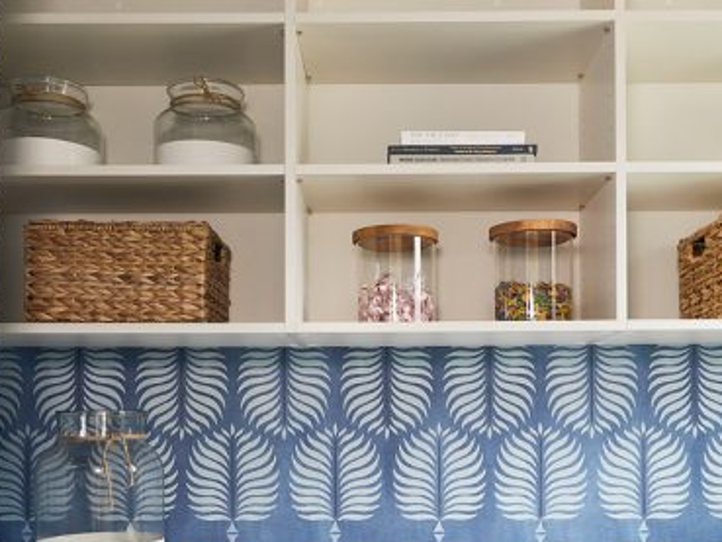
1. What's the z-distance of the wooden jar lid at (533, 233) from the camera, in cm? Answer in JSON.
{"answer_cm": 196}
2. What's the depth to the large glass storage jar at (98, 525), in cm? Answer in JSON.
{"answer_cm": 202}
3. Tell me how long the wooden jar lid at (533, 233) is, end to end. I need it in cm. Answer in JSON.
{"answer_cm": 15}
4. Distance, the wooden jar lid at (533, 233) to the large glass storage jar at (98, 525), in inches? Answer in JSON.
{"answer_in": 36}
